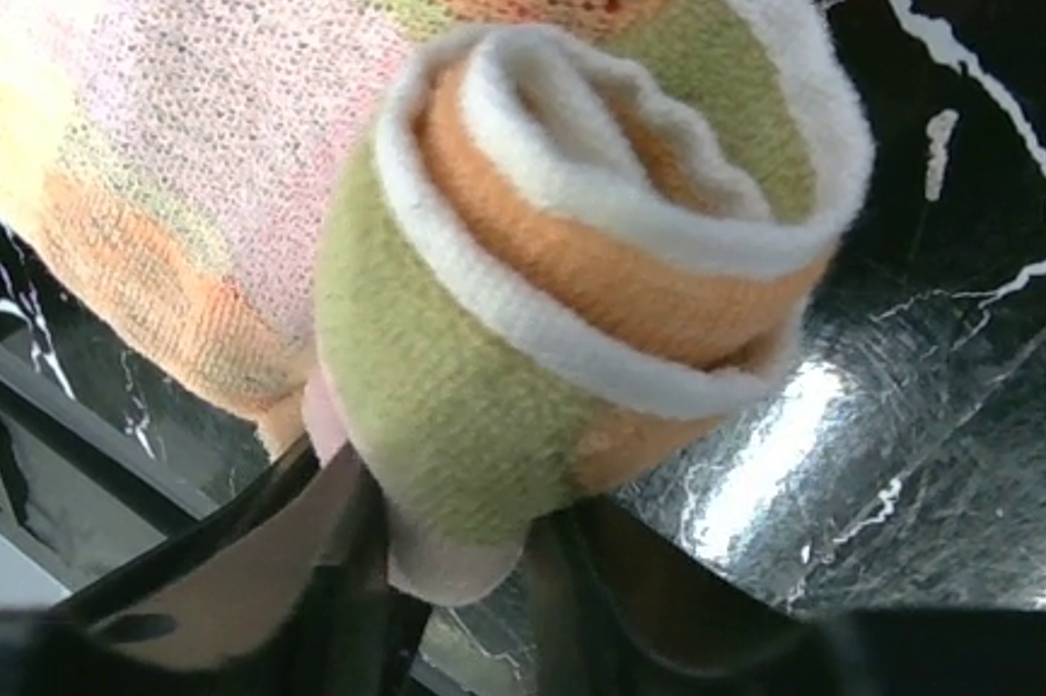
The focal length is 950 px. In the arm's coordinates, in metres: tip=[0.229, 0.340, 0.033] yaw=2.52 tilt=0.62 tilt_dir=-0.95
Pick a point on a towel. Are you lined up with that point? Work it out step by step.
Towel: at (356, 54)
Where the gripper would land if lowered vertically: (532, 363)
Gap right in the image ≈ -0.020 m
Gap up in the image ≈ 0.058 m
Image right, in the arm's axes = (cos(yaw), sin(yaw)) = (cos(2.52), sin(2.52)) = (-0.813, 0.582)
Image up, in the arm's axes = (-sin(yaw), cos(yaw)) = (-0.582, -0.813)
Move = gap right × image right + gap up × image up = -0.020 × (-0.813, 0.582) + 0.058 × (-0.582, -0.813) = (-0.017, -0.059) m
Target = tip + move = (0.229, 0.340) + (-0.017, -0.059) = (0.212, 0.281) m
Distance to move = √((-0.017)² + (-0.059)²) = 0.061 m
Lined up (within 0.02 m)? 0.061 ≥ 0.02, so no
